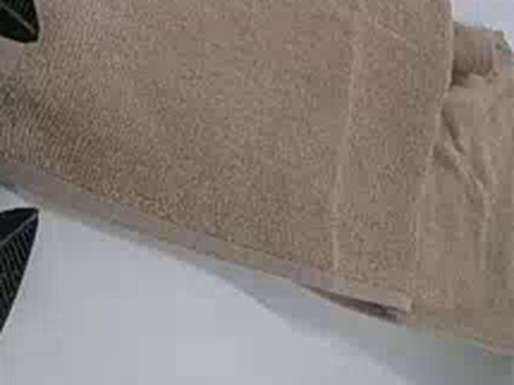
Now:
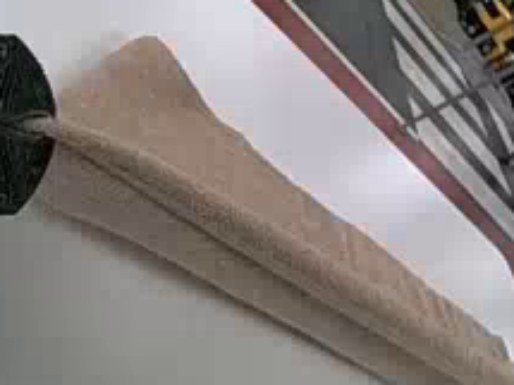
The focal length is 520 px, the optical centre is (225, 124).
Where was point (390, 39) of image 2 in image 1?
out of view
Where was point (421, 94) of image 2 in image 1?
out of view
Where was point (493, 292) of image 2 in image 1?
out of view
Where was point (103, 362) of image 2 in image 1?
out of view
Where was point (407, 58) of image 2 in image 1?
out of view
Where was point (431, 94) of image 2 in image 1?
out of view
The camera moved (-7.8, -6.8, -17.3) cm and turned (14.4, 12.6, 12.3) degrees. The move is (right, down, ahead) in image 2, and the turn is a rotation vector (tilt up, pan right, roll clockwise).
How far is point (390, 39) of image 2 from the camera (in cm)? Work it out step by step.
Match in image 1: out of view, so can't triangulate
Depth by eye ~ 500.8 cm
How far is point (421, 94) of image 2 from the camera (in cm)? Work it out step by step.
Match in image 1: out of view, so can't triangulate
Depth by eye ~ 483.3 cm
